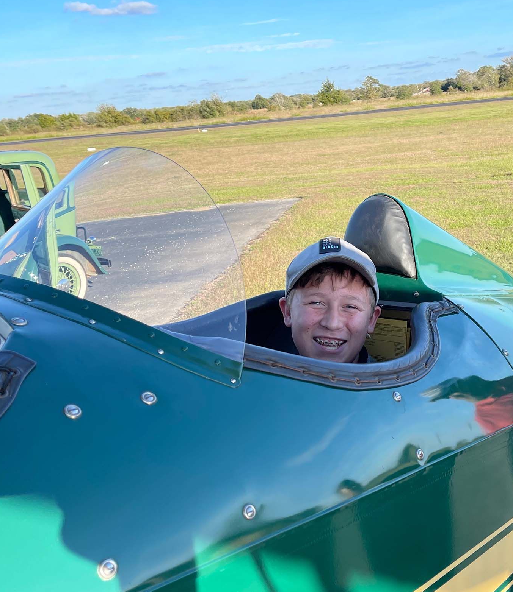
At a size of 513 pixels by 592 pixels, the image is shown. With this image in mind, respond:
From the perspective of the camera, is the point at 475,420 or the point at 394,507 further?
the point at 475,420

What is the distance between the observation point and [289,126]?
115 feet

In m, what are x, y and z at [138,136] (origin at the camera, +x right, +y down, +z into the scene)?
(-6.59, -8.89, 34.44)

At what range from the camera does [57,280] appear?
1.57 metres

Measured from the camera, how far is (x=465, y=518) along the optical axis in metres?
1.58

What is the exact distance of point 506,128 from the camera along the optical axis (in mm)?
23358

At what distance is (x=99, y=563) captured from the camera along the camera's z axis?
1.02m

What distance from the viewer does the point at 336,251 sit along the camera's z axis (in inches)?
86.6

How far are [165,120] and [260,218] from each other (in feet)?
128

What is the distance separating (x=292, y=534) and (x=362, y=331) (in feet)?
3.65

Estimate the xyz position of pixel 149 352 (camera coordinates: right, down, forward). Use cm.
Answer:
(-23, 12, 132)

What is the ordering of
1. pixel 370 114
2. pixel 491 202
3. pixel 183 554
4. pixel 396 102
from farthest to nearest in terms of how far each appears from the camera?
pixel 396 102
pixel 370 114
pixel 491 202
pixel 183 554

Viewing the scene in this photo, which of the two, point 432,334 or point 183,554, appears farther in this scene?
point 432,334

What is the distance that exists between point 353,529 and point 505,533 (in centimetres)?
62

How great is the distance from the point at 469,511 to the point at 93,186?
1.41m

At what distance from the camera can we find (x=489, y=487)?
167 centimetres

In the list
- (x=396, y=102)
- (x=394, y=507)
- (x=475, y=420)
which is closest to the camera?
(x=394, y=507)

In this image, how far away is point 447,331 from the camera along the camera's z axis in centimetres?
194

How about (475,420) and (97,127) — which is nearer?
(475,420)

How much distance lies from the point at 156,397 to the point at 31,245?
74 cm

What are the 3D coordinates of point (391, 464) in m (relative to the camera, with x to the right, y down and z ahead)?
(0.32, 0.39, 1.44)

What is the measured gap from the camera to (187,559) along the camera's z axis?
1.10 meters

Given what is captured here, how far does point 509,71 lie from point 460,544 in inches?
2220
